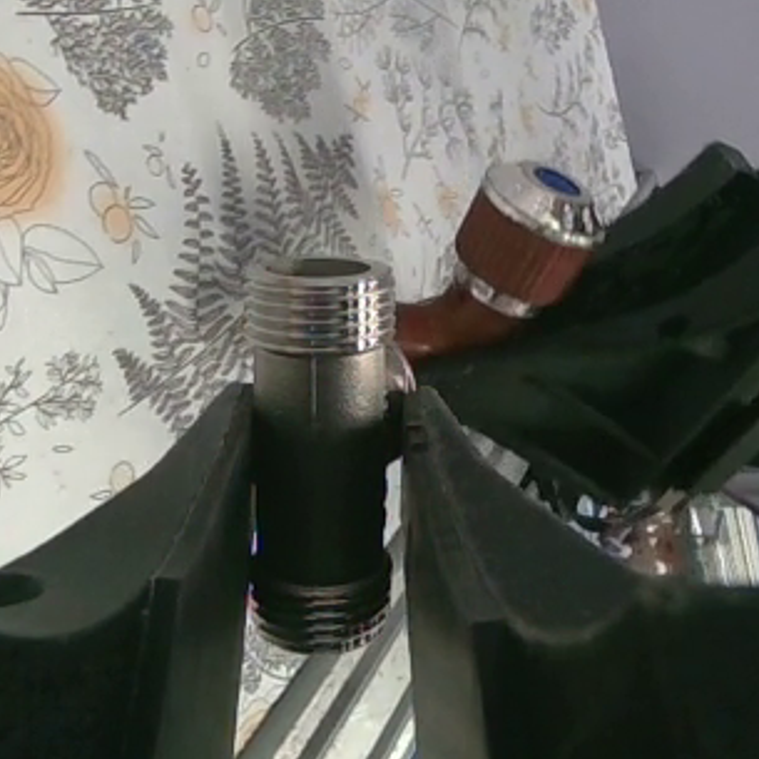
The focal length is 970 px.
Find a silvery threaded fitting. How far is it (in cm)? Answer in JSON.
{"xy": [319, 314], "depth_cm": 12.2}
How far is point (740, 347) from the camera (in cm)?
27.3
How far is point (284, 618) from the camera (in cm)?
12.7
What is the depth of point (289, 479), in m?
0.13
